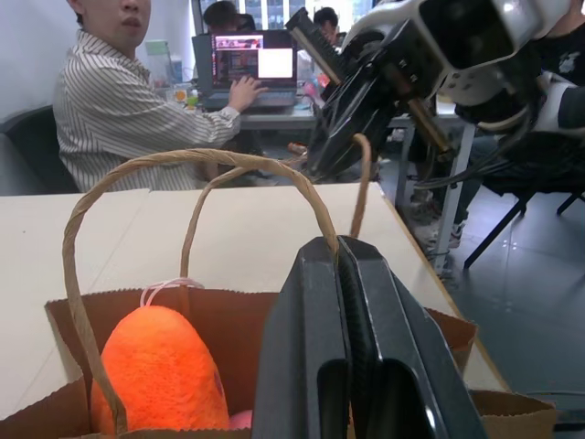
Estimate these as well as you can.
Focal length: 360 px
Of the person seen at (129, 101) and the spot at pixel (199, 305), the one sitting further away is the person seen at (129, 101).
